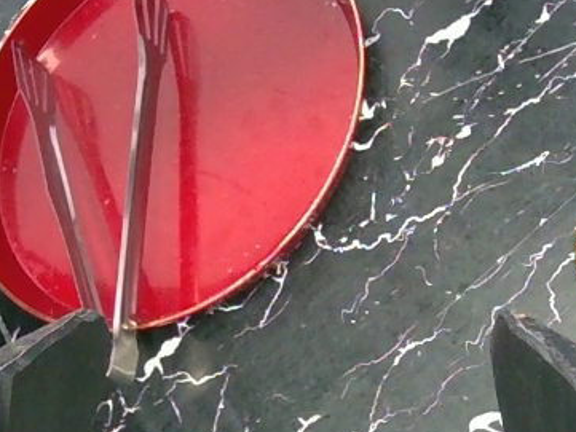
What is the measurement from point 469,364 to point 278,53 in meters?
0.23

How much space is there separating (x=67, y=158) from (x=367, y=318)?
0.803 ft

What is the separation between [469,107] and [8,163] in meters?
0.34

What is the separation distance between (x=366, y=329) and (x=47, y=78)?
316mm

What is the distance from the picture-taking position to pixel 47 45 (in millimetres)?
546

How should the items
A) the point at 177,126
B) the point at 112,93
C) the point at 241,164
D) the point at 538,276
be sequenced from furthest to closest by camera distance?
1. the point at 112,93
2. the point at 177,126
3. the point at 241,164
4. the point at 538,276

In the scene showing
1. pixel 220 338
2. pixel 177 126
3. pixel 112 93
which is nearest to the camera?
pixel 220 338

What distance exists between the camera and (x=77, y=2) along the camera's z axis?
0.55 m

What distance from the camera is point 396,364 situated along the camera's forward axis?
1.188 ft

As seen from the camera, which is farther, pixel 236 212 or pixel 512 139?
pixel 236 212

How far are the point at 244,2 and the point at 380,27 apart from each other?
103 mm

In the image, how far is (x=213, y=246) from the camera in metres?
0.43

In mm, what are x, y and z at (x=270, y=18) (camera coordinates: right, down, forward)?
(-11, -132, 470)

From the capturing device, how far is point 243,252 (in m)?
0.42

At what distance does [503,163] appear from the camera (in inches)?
14.77

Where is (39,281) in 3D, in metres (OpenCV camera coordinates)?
(-0.167, 0.044, 0.474)

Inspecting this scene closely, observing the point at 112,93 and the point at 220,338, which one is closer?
the point at 220,338

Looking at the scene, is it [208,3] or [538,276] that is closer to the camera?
[538,276]

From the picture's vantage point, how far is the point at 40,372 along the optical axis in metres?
0.12

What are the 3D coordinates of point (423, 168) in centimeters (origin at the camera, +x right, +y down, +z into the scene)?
(7.8, -2.7, 39.3)

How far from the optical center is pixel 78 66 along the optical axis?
531mm

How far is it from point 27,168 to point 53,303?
0.386ft

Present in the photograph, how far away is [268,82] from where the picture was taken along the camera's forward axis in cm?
45.3
